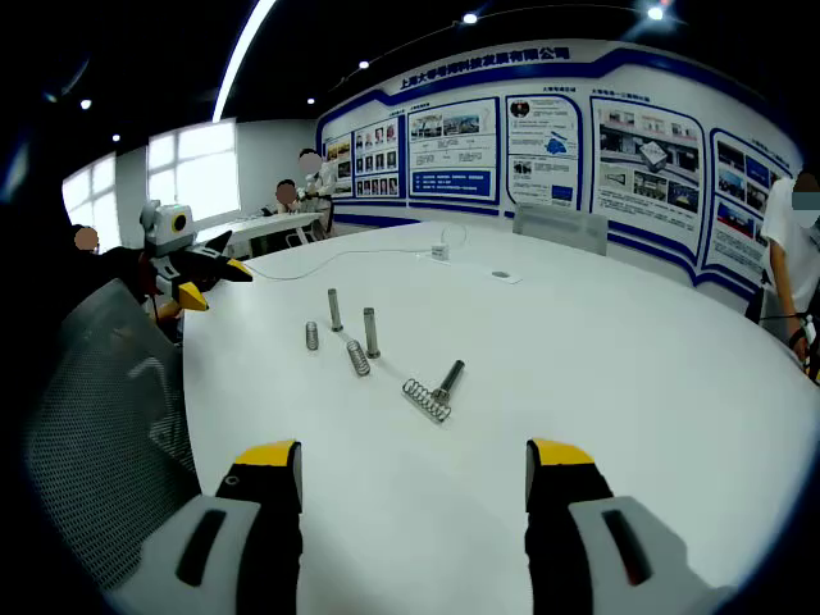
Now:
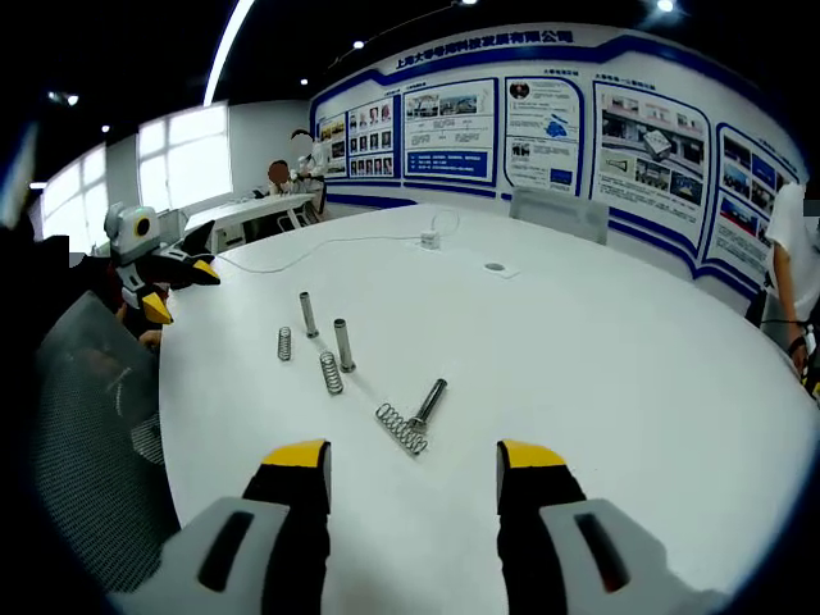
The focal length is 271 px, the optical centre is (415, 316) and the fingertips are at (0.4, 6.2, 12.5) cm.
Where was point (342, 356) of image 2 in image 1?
[369, 344]
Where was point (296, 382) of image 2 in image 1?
[323, 368]
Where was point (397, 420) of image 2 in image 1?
[422, 393]
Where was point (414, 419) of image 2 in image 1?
[438, 390]
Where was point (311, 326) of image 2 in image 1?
[337, 320]
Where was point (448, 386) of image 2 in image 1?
[465, 368]
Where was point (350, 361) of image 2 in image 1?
[375, 349]
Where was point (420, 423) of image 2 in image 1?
[444, 393]
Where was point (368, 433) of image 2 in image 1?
[393, 406]
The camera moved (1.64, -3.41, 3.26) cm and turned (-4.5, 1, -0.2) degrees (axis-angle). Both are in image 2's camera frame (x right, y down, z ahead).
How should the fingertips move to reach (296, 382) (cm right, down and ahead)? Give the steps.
Same point in image 1: (323, 368)
Lens distortion: too large to triangulate
Depth ≈ 25.2 cm
Right of the camera ≈ -12.1 cm
Down from the camera ≈ 6.7 cm
From the fingertips = (right, down, depth) - fingertips = (-12.1, 6.7, 25.2) - (0.4, 6.2, 12.5) = (-12.5, 0.5, 12.7) cm
Would the fingertips close on that exact spot? no
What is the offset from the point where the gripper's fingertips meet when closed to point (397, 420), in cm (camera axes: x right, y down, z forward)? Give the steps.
Same point in image 1: (422, 393)
Lens distortion: small
Without the rotation = (422, 393) rotated by (4.5, -1, 0.2) degrees = (417, 370)
Disparity in y = 370 - 420 = -50 px
Pixels from centre = 370 - 316 = 54 px
Depth = (focal length · move down - pixels from centre · move ahead) / disparity = (271 · (-3.41) - 54 · 3.26) / (-50) = (-924.11 - 176.04) / (-50) = -1100.15 / (-50) = 22.0 cm
Right of the camera ≈ -1.5 cm
Down from the camera ≈ 8.9 cm
From the fingertips = (right, down, depth) - fingertips = (-1.5, 8.9, 22.0) - (0.4, 6.2, 12.5) = (-1.9, 2.7, 9.5) cm
Would the fingertips close on that exact spot? no
